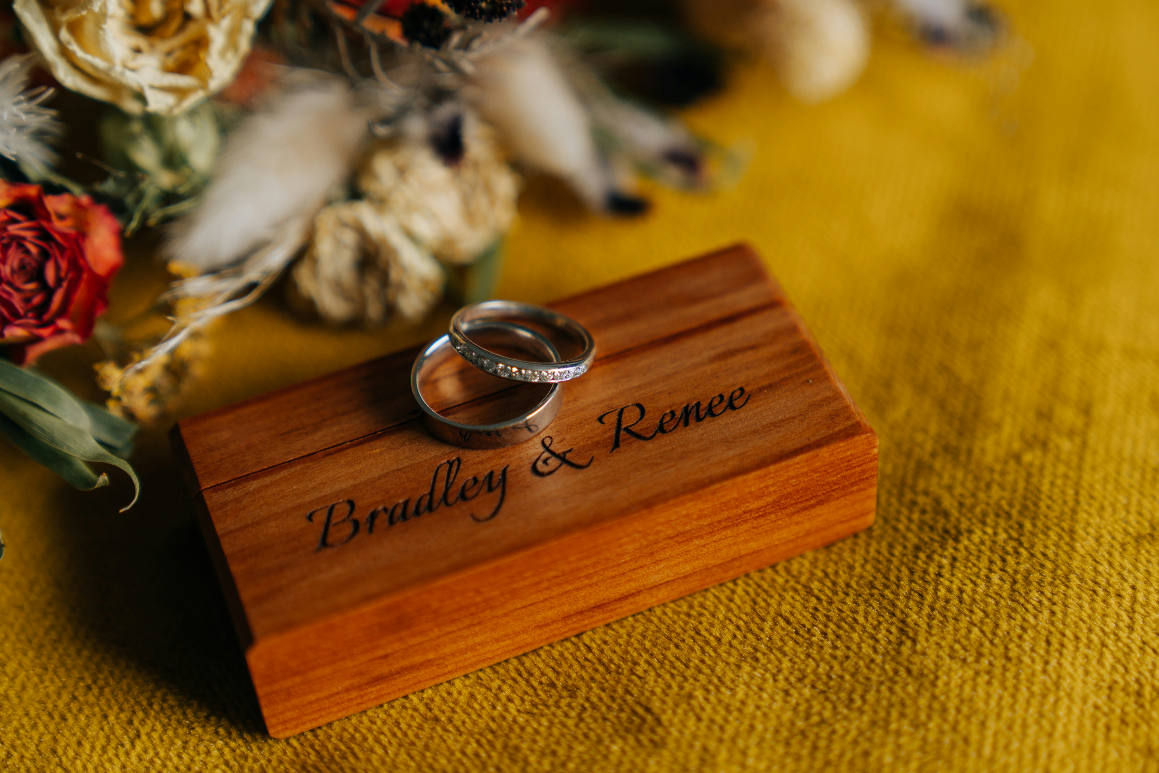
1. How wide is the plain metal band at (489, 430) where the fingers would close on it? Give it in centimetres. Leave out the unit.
2.1
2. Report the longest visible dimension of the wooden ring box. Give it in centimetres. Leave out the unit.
9.4
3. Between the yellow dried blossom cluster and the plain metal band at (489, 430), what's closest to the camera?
plain metal band
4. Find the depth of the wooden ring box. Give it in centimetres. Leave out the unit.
17.8
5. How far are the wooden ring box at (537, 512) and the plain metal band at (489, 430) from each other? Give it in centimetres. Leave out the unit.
1.4
